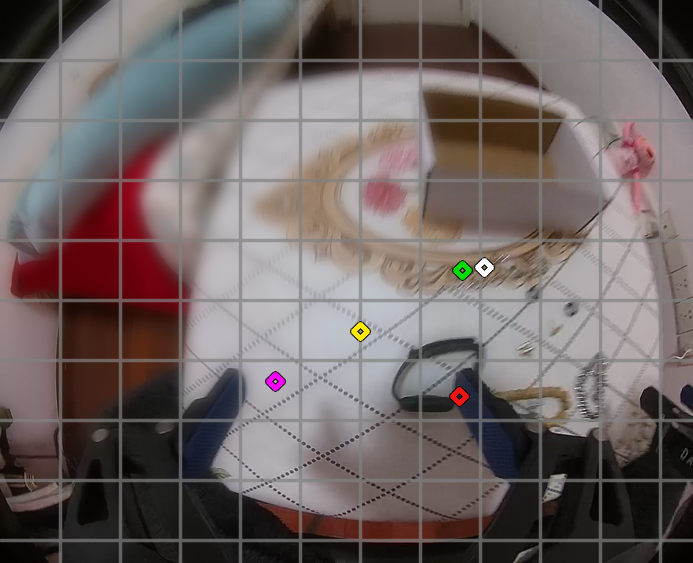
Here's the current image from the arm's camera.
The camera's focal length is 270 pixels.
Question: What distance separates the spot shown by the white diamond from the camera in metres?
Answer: 0.21

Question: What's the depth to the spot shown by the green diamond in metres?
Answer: 0.21

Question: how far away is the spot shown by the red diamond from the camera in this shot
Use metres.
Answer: 0.10

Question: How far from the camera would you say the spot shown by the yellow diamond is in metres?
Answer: 0.21

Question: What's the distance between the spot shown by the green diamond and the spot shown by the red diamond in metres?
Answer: 0.13

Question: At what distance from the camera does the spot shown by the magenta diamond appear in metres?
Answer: 0.21

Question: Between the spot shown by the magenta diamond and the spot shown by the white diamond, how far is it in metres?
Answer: 0.20

